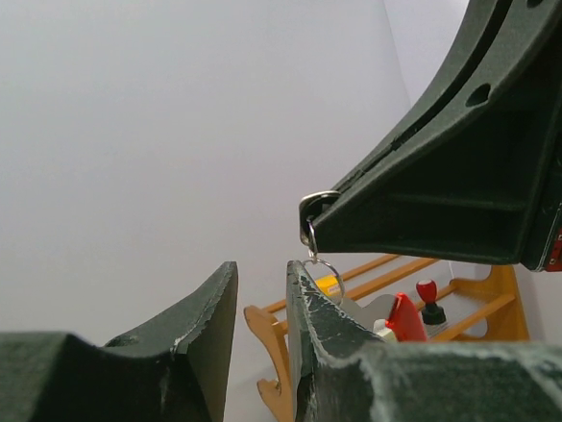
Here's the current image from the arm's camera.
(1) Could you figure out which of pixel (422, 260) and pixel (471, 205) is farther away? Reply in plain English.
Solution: Pixel (422, 260) is deeper.
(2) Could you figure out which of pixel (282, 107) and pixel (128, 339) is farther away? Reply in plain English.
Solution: Pixel (282, 107) is deeper.
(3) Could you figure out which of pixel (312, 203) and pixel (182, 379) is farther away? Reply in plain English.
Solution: Pixel (312, 203) is deeper.
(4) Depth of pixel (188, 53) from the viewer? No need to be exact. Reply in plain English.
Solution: Roughly 65 centimeters.
